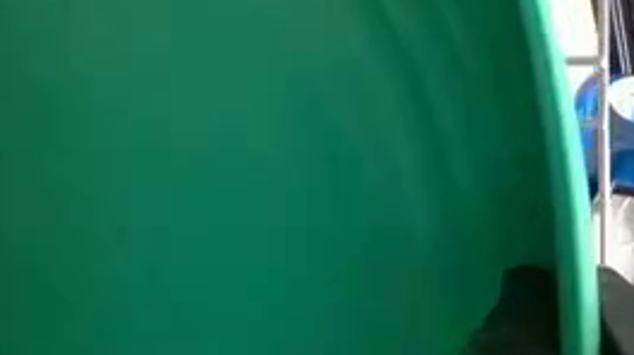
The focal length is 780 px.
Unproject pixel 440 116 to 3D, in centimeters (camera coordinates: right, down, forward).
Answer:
(2.2, -1.1, 13.3)

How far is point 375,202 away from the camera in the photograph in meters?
0.15

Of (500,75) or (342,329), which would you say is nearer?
(500,75)

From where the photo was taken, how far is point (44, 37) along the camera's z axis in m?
0.19

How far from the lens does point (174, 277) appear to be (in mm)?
179

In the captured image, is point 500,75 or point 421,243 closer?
point 500,75

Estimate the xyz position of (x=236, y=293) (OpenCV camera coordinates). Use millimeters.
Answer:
(-16, 24, 171)

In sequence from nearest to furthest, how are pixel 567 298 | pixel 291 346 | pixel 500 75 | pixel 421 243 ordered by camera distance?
1. pixel 567 298
2. pixel 500 75
3. pixel 421 243
4. pixel 291 346

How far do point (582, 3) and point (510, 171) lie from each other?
48.2 cm

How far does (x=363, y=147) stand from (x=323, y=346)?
4.0cm

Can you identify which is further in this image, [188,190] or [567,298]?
[188,190]

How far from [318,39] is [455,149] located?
0.04 meters

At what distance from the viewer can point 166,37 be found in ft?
0.57

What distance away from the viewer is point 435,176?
5.34 inches

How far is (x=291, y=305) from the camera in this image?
0.531 ft

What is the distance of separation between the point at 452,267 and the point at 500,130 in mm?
27

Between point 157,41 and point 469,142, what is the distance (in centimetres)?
7.8

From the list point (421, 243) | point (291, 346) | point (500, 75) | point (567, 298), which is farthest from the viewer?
point (291, 346)

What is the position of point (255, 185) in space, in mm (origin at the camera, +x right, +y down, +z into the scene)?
(-12, 2, 167)

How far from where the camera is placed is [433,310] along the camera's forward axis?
136 mm

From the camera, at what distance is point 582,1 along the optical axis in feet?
1.81

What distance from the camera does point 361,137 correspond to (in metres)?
0.15
